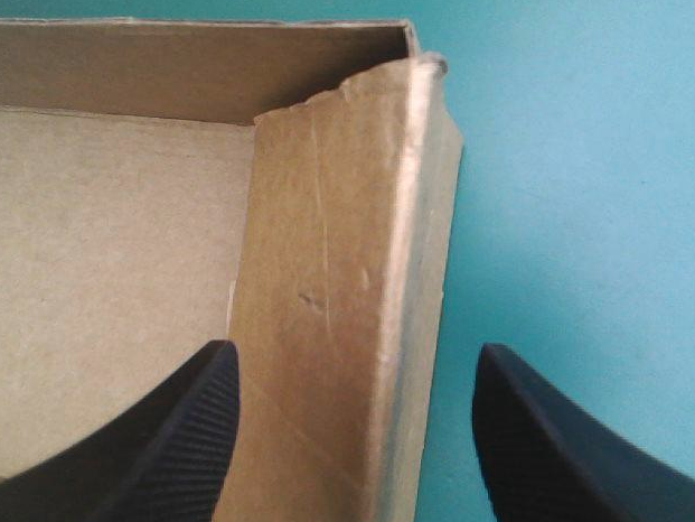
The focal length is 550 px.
1. distance camera the surface at (x=84, y=218)
(Unit: millimeters) Just the number.
250
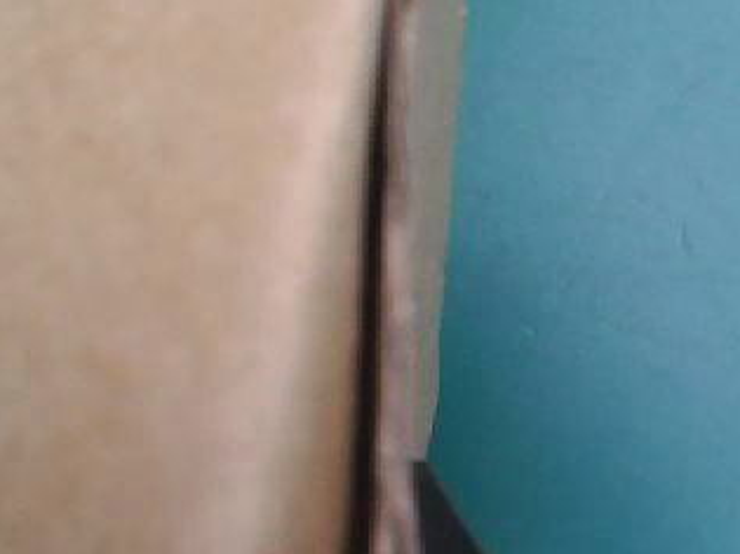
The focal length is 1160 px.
2. distance camera the surface at (x=654, y=116)
(Unit: millimeters) Just the number.
318
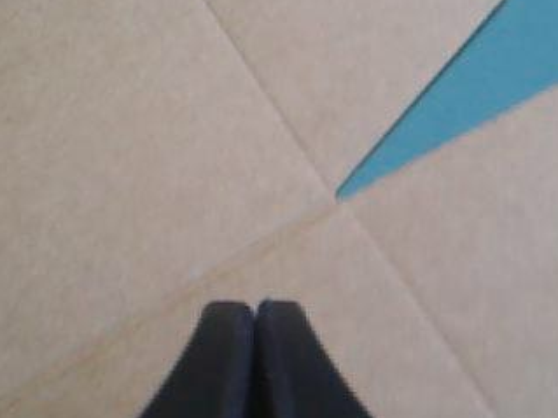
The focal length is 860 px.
3. distance camera the surface at (x=95, y=65)
(Unit: millimeters) Just the number.
277
